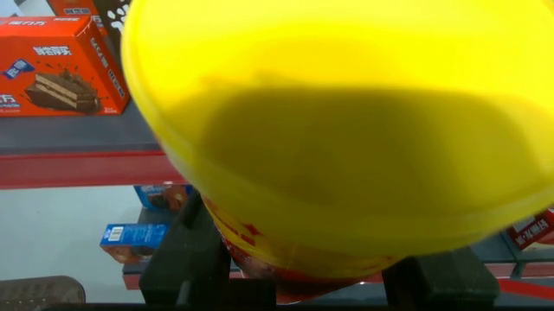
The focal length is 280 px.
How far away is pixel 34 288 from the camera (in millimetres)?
269

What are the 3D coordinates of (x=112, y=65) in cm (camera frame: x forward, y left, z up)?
(31.3, 17.8, 10.1)

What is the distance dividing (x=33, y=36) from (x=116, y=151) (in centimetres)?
12.2

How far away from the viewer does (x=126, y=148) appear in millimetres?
302

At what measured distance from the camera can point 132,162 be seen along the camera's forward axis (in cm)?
29.9

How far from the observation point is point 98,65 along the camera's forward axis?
0.968 feet

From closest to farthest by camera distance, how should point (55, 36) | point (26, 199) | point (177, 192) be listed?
point (55, 36)
point (177, 192)
point (26, 199)

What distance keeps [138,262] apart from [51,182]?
390mm

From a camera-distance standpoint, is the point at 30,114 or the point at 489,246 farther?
the point at 489,246

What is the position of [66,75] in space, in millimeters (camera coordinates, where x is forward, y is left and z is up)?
(293, 214, 84)

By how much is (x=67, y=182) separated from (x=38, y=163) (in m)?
0.03

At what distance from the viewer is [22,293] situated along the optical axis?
268 mm

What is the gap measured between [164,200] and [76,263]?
54.3 cm

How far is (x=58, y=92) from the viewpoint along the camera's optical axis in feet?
1.01

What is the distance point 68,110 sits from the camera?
327 mm

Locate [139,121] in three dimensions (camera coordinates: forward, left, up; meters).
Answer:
(0.327, 0.155, 0.042)

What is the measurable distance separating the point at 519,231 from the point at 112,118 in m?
0.82

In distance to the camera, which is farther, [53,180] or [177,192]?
[177,192]

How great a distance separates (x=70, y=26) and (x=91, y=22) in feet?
0.06

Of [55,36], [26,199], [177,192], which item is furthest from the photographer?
[26,199]

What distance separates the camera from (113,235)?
58.8 centimetres

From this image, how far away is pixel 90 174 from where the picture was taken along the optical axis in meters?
0.30
